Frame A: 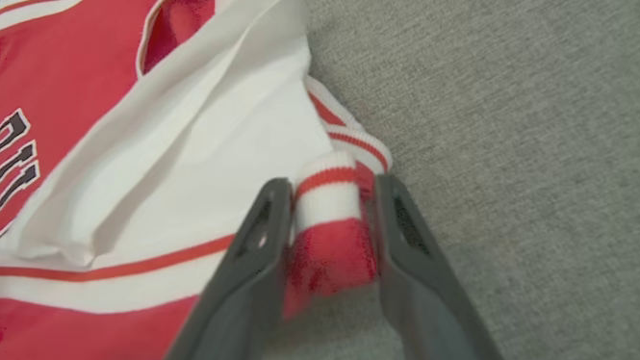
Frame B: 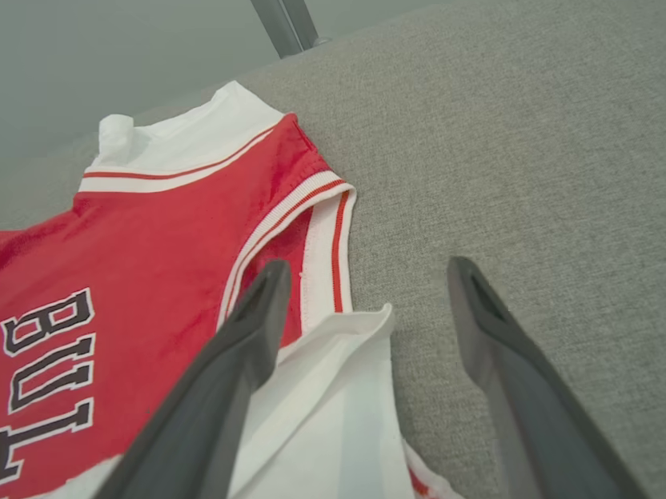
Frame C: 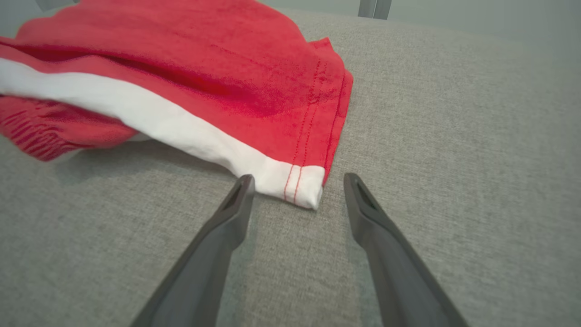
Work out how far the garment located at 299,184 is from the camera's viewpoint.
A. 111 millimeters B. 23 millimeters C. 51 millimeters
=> A
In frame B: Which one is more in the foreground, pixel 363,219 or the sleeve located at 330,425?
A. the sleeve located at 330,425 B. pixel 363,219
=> A
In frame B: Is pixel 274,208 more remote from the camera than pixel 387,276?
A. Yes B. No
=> A
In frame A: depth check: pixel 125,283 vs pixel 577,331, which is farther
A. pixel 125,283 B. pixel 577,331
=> A
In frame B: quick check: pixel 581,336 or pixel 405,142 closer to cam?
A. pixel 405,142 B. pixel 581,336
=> B
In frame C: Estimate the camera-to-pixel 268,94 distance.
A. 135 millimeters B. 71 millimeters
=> A
